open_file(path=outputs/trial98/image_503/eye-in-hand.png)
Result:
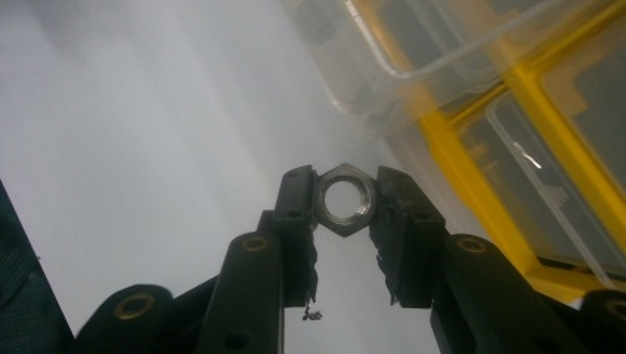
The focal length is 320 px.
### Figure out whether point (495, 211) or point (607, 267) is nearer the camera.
Point (607, 267)

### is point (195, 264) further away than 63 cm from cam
No

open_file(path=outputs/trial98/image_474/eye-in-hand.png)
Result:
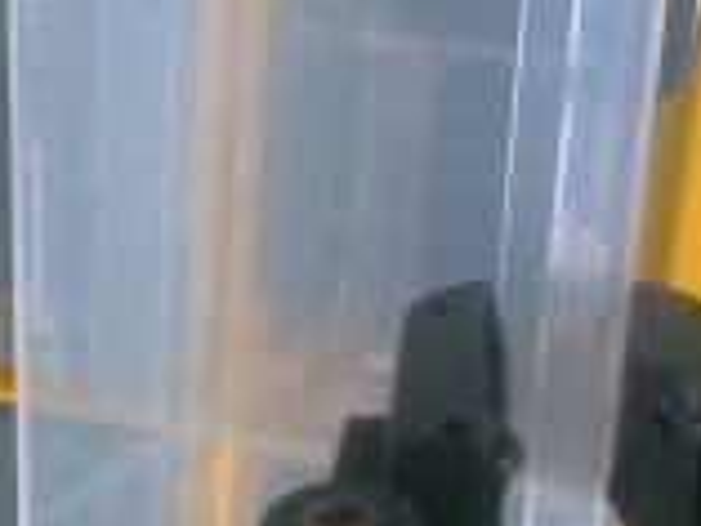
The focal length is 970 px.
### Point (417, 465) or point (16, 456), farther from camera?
Point (16, 456)

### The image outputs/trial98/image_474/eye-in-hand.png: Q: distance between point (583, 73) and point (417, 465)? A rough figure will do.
4 cm

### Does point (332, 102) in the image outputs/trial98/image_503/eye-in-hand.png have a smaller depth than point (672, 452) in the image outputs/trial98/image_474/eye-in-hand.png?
No

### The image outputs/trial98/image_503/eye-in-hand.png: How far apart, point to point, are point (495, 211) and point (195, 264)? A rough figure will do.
24 cm

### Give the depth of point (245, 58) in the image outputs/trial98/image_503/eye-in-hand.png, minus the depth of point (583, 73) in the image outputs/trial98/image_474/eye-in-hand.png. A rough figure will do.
20 cm

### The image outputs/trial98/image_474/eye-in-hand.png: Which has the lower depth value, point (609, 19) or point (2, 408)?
Point (609, 19)

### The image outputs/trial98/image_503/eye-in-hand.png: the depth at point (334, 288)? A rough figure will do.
26 cm

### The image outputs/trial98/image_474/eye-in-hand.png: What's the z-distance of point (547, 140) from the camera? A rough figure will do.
9 cm

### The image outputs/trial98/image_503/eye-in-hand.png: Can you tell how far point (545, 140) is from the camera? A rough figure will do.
16 cm

